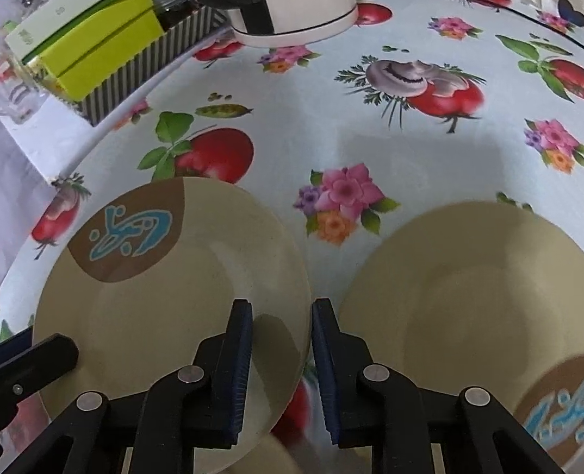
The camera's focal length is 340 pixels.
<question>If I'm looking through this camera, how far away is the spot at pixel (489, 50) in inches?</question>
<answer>Roughly 9.4 inches from the viewpoint.</answer>
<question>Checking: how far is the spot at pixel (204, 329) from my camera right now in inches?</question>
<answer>Approximately 5.4 inches.</answer>
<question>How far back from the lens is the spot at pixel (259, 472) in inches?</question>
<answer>Estimated at 4.9 inches.</answer>
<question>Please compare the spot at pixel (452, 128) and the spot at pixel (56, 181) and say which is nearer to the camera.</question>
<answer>It's the spot at pixel (452, 128).</answer>
